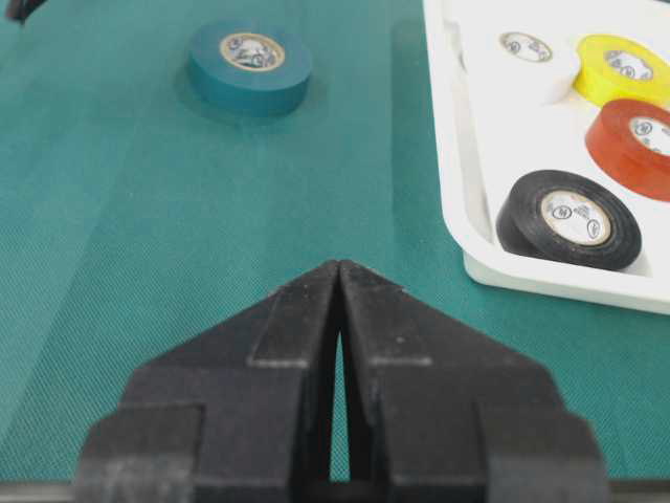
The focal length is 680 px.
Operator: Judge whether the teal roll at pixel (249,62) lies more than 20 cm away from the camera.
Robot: Yep
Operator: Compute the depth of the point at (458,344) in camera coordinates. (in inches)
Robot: 4.0 in or so.
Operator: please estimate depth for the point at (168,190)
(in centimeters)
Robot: Roughly 33.2 cm from the viewpoint.
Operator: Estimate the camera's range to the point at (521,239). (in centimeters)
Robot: The point at (521,239) sits about 33.6 cm away.
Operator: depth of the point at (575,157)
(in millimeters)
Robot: About 429 mm.
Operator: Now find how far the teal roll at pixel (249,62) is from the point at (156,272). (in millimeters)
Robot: Approximately 147 mm.
